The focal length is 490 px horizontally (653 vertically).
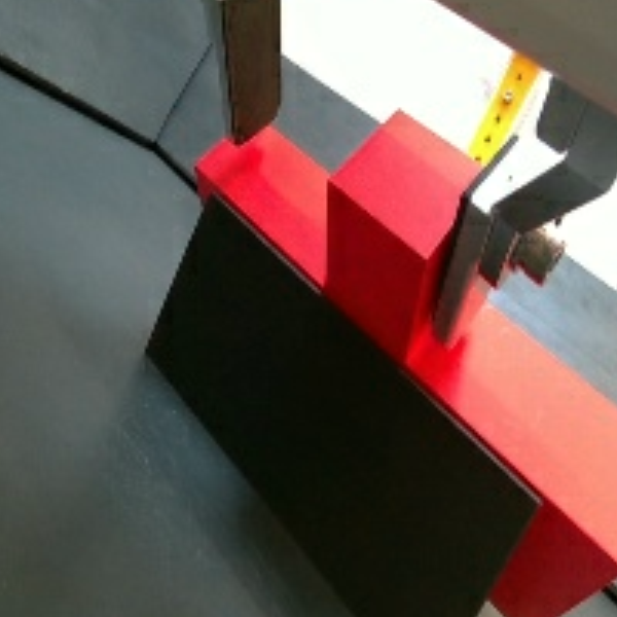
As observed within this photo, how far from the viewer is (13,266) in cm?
15.9

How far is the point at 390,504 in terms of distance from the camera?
13.0cm

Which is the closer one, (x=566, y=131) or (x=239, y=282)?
(x=566, y=131)

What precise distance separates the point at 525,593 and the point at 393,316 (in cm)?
8.0

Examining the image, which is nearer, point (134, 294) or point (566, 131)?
point (566, 131)

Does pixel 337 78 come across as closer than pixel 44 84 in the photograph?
No

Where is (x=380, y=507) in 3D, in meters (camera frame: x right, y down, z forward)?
(0.020, 0.040, 0.131)

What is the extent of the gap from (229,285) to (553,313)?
340 millimetres

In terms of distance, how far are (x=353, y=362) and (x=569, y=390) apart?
0.195 feet

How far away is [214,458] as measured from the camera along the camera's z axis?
0.148 metres

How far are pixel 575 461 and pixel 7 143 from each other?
270 millimetres

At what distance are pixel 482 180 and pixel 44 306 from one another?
0.132 meters

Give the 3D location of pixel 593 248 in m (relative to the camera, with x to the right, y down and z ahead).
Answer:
(0.302, -0.048, 0.504)

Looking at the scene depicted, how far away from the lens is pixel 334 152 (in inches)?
19.66

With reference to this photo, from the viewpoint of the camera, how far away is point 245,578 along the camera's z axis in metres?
0.117

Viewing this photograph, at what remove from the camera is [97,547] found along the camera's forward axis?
0.097 metres

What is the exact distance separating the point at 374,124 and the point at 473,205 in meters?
0.440

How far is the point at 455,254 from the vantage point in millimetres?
115

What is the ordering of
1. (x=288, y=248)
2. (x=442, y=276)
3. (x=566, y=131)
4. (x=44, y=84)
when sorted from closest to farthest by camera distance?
(x=566, y=131) < (x=442, y=276) < (x=288, y=248) < (x=44, y=84)

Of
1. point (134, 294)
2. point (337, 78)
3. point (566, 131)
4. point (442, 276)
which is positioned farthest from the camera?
point (337, 78)

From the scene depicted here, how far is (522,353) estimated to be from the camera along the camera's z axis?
13.7cm

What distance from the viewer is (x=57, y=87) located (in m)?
0.388

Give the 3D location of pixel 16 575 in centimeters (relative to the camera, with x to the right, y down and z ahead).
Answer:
(-5.0, 3.5, 8.3)
